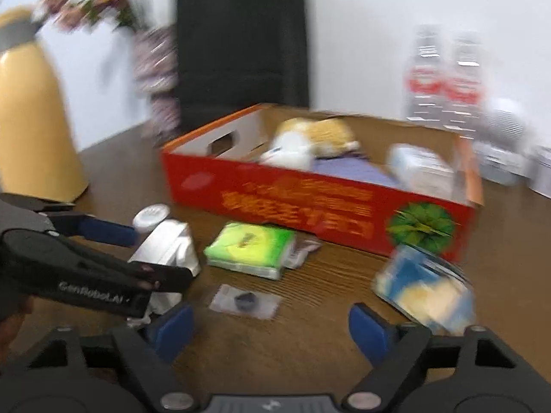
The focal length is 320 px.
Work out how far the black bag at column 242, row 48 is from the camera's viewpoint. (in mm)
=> The black bag at column 242, row 48 lies at roughly 462 mm from the camera.
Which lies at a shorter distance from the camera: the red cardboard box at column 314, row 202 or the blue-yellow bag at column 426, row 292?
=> Between the red cardboard box at column 314, row 202 and the blue-yellow bag at column 426, row 292, the one more in the foreground is the blue-yellow bag.
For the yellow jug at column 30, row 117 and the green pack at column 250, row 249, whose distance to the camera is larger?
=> Comparing the yellow jug at column 30, row 117 with the green pack at column 250, row 249, the object at greater depth is the yellow jug.
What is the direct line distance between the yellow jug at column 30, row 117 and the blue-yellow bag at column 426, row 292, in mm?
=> The 3D distance between the yellow jug at column 30, row 117 and the blue-yellow bag at column 426, row 292 comes to 478 mm.
